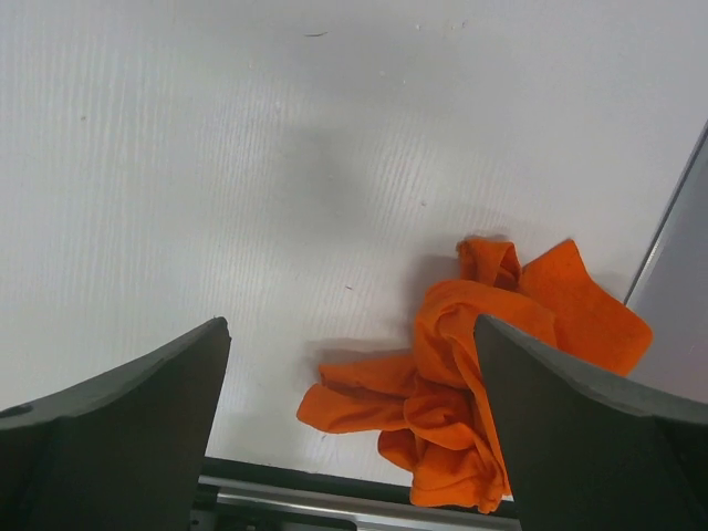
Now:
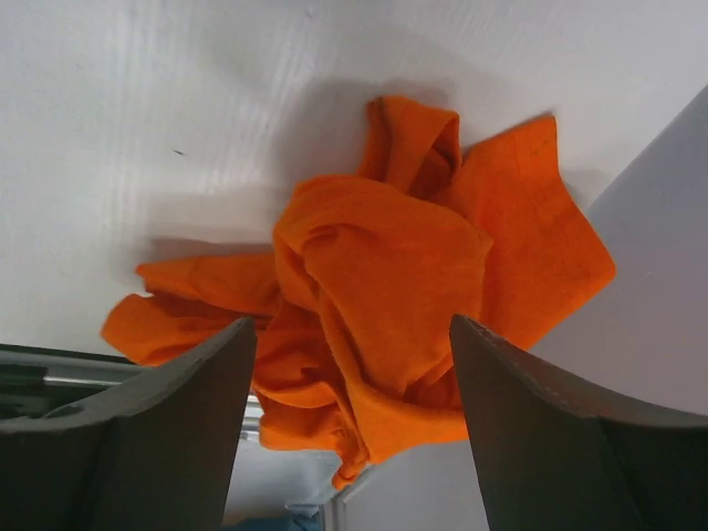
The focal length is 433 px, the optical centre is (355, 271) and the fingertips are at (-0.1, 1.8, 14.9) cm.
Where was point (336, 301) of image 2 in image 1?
[464, 349]
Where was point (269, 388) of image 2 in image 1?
[422, 429]
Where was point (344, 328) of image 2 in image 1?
[475, 368]
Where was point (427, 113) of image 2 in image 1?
[494, 244]
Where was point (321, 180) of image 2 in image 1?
[440, 284]
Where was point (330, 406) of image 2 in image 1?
[467, 449]
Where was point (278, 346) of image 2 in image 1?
[422, 405]
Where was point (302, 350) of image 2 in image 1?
[440, 406]
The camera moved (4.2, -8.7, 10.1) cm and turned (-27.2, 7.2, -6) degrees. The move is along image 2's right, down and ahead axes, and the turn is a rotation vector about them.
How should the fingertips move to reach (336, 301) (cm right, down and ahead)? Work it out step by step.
Match in image 1: (464, 349)
Lens distortion: small
Corrected for the turn = (464, 349) rotated by (27.2, -7.2, 6) degrees = (411, 148)
Disparity in y = 148 - 301 = -153 px
Pixels from centre = 148 - 271 = -123 px
Depth = (focal length * move down - pixels from centre * move ahead) / disparity = (433 * (-8.7) - (-123) * 10.1) / (-153) = (-3767.1 - (-1242.3)) / (-153) = -2524.8 / (-153) = 16.5 cm
Right of the camera = (x - centre x) * depth / focal length = (336 - 355) * 16.5 / 433 = -0.7 cm
Down from the camera = (y - centre y) * depth / focal length = (301 - 271) * 16.5 / 433 = 1.1 cm
Offset = (right, down, depth) - fingertips = (-0.7, 1.1, 16.5) - (-0.1, 1.8, 14.9) = (-0.6, -0.7, 1.6) cm
If I closed now, would that point be between the fingertips? maybe
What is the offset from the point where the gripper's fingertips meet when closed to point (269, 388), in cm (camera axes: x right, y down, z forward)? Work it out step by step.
Match in image 1: (422, 429)
Lens distortion: small
Corrected for the turn = (422, 429) rotated by (27.2, -7.2, 6) degrees = (359, 219)
Disparity in y = 219 - 388 = -169 px
Pixels from centre = 219 - 271 = -52 px
Depth = (focal length * move down - pixels from centre * move ahead) / disparity = (433 * (-8.7) - (-52) * 10.1) / (-169) = (-3767.1 - (-525.2)) / (-169) = -3241.9 / (-169) = 19.2 cm
Right of the camera = (x - centre x) * depth / focal length = (269 - 355) * 19.2 / 433 = -3.8 cm
Down from the camera = (y - centre y) * depth / focal length = (388 - 271) * 19.2 / 433 = 5.2 cm
Offset = (right, down, depth) - fingertips = (-3.8, 5.2, 19.2) - (-0.1, 1.8, 14.9) = (-3.7, 3.4, 4.3) cm
If I closed now, would that point be between the fingertips? no
